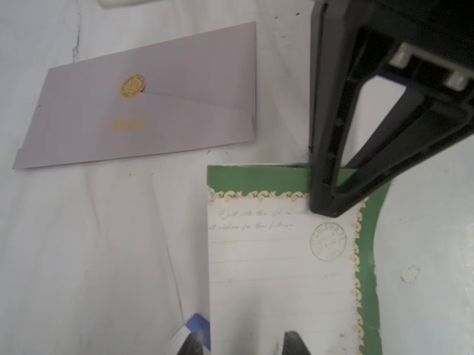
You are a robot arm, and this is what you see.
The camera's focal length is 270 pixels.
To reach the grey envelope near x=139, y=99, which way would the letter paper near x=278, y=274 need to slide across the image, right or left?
left

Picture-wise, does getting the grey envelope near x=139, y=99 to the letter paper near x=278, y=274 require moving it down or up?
down

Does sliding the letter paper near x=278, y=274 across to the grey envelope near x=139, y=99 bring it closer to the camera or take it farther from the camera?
farther

